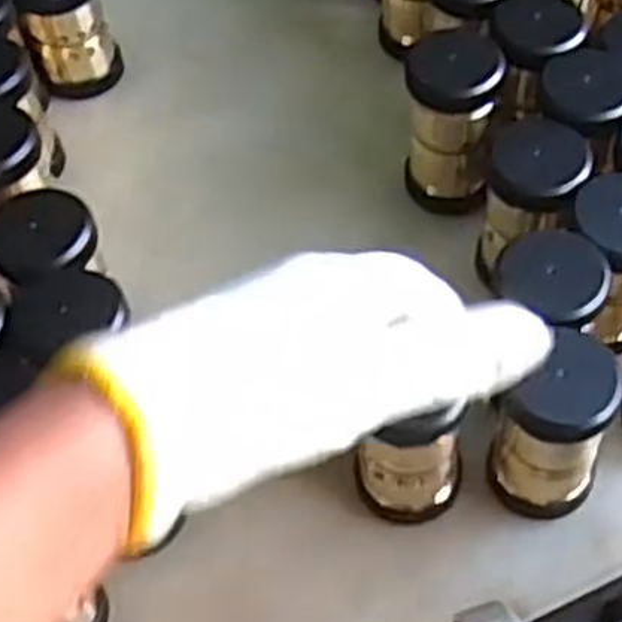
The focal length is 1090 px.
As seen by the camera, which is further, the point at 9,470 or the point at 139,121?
the point at 139,121

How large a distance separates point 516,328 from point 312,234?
8.49 inches

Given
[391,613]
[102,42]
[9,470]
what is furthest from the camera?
[102,42]

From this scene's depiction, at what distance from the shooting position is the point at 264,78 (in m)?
0.624

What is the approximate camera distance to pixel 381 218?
0.559 meters

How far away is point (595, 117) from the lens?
0.477 metres

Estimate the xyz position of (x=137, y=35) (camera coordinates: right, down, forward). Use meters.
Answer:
(-0.099, -0.159, 0.640)

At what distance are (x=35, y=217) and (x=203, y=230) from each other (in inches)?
3.93

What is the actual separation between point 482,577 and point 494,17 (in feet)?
0.857

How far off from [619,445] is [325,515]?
135 millimetres

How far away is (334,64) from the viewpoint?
0.626m

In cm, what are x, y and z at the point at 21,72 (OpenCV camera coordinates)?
(-13.8, -11.5, 53.7)

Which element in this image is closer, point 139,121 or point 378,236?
point 378,236

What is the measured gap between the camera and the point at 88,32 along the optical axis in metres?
0.592

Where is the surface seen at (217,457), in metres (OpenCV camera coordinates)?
(-0.029, 0.045, 0.341)

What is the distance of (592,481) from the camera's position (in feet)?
1.523

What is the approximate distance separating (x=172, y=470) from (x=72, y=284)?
0.157 m

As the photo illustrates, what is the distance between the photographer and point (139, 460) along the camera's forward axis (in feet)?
1.032

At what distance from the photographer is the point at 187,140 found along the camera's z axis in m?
0.599

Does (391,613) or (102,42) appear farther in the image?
(102,42)

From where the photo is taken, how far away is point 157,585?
17.96 inches

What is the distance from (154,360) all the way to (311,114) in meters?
0.305

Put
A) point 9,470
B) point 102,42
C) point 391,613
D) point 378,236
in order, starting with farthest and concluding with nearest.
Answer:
point 102,42 → point 378,236 → point 391,613 → point 9,470
